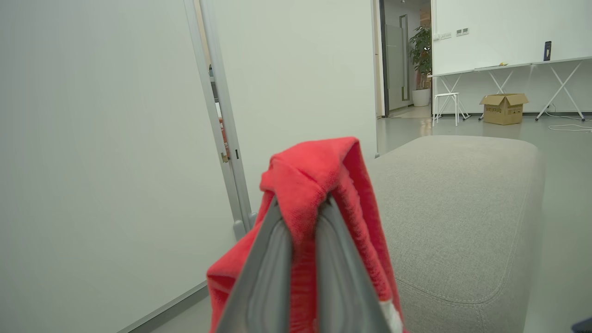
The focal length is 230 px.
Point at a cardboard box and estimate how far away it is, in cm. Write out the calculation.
Pixel: (502, 104)
Endpoints: (503, 93), (505, 124)
Span in the image = sqrt((505 - 503)**2 + (124 - 93)**2) = 31 px
Actual span ~ 37.6 cm
Distance = focal length * actual span / span in the image = 230 * 37.6 / 31 = 279.0 cm
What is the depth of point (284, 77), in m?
0.913
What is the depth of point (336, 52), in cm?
108.7
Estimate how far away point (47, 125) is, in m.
0.491
